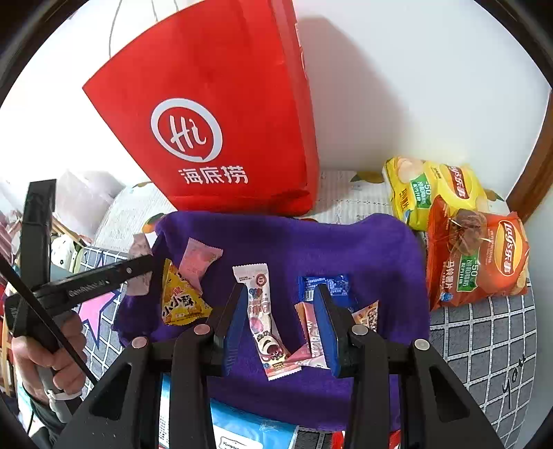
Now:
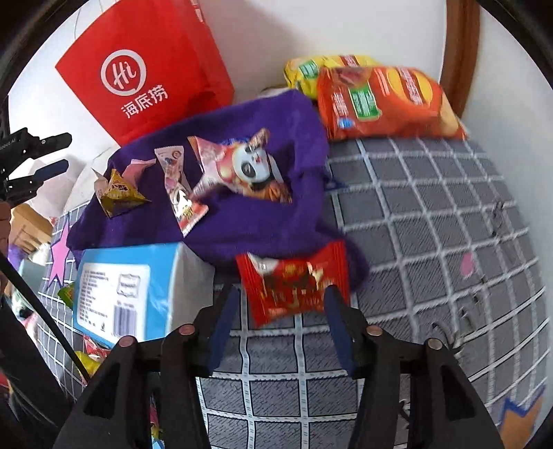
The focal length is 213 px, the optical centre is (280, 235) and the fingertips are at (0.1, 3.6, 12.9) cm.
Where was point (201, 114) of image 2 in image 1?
[292, 220]
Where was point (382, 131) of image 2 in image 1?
[468, 300]
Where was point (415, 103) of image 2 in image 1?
[504, 271]
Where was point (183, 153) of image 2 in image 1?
[268, 279]
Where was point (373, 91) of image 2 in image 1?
[479, 260]
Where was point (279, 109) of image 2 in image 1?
[386, 247]
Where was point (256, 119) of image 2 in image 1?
[359, 252]
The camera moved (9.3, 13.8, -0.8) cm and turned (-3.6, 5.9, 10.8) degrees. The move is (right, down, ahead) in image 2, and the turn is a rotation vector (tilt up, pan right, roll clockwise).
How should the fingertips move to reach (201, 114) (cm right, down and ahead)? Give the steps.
In image 1: (292, 220)
Lens distortion: too large to triangulate
Depth by eye ≈ 24.9 cm
Right of the camera ≈ -11.2 cm
Down from the camera ≈ -17.0 cm
From the fingertips = (right, down, depth) − fingertips = (-11.2, -17.0, 24.9) − (0.1, 3.6, 12.9) = (-11.3, -20.6, 12.0) cm
Would closing now pinch that exact spot? no
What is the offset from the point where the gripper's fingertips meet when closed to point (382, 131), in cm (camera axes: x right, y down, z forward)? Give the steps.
In image 1: (468, 300)
Lens distortion: too large to triangulate
Depth by eye ≈ 19.6 cm
Right of the camera ≈ 11.2 cm
Down from the camera ≈ -11.5 cm
From the fingertips = (right, down, depth) − fingertips = (11.2, -11.5, 19.6) − (0.1, 3.6, 12.9) = (11.1, -15.1, 6.7) cm
Would closing now pinch that exact spot? no
